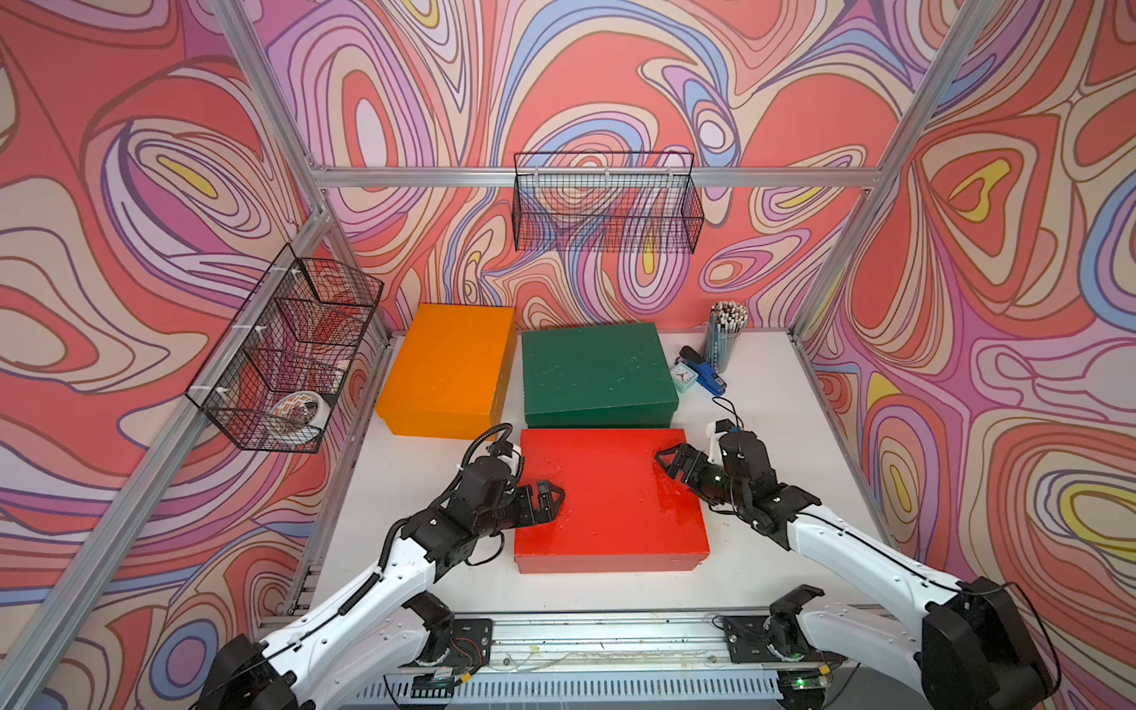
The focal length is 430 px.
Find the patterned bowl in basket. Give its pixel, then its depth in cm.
(296, 419), 70.6 cm
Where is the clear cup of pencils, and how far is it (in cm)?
(728, 318), 100.7 cm
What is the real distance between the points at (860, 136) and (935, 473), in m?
0.661
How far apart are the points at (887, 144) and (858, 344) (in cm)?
41.5
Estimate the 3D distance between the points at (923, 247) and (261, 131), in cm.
124.7
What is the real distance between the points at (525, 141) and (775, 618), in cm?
97.1
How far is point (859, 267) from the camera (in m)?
1.018
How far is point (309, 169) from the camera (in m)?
0.874
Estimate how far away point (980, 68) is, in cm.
71.2
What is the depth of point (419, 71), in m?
0.787
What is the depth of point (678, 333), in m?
1.208
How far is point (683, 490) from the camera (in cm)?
79.9
